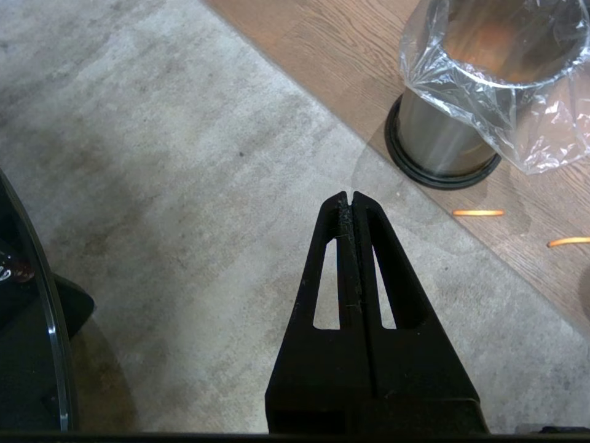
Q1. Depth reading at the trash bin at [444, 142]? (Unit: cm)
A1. 66.0 cm.

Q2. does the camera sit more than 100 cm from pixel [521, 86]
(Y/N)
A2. N.

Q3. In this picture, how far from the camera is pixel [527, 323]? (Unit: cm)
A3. 67.1 cm.

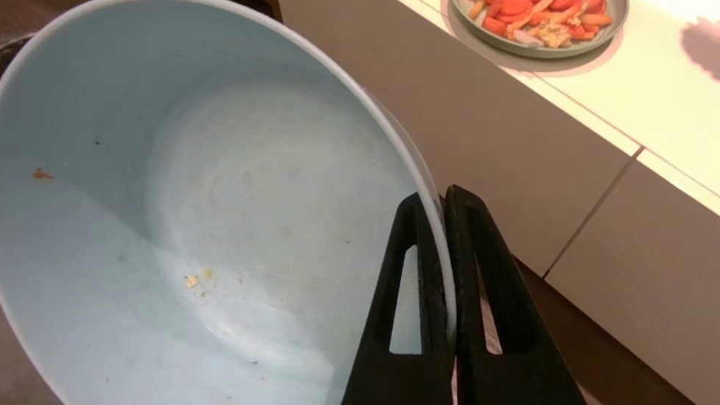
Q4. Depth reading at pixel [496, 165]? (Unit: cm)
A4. 60.5 cm.

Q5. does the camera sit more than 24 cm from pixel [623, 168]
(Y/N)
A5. Y.

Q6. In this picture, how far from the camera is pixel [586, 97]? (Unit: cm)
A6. 46.9 cm.

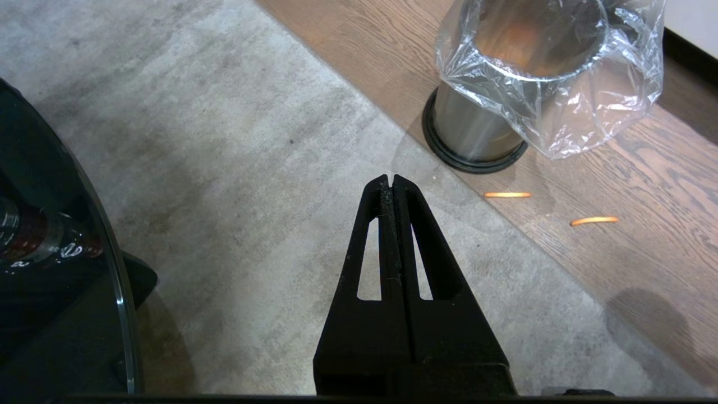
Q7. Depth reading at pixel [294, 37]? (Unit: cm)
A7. 89.6 cm.

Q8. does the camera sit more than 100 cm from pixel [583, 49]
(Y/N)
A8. N.

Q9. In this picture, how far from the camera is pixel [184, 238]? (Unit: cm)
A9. 76.1 cm.

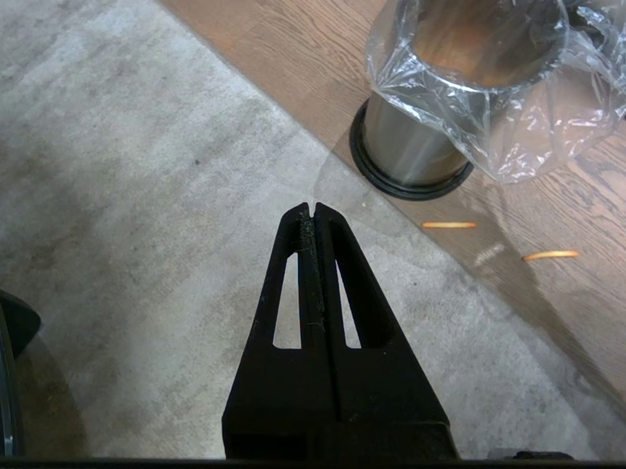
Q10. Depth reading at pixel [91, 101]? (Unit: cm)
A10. 82.6 cm.

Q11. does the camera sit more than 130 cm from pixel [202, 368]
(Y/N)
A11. N.

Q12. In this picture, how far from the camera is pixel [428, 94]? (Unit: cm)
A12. 49.7 cm.

